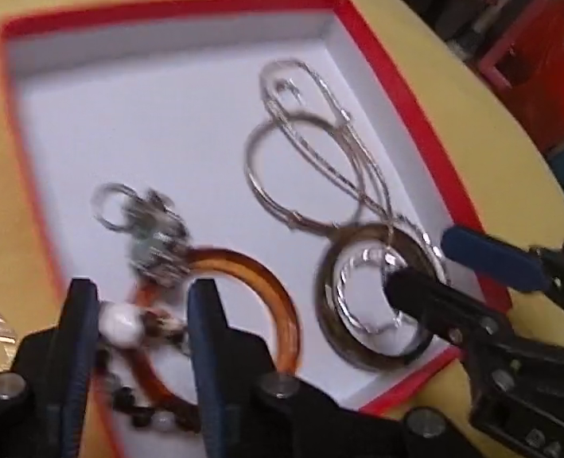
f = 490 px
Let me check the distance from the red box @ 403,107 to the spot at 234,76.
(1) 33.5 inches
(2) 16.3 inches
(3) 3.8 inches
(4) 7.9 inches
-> (3)
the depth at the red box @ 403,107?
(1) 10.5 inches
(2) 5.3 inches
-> (1)
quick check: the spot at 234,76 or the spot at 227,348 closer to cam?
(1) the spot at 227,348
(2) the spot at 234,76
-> (1)
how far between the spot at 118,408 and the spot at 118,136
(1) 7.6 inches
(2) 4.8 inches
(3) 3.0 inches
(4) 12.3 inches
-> (2)
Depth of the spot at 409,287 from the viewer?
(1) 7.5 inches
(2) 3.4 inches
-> (1)
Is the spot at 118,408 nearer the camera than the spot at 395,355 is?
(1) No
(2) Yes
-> (2)
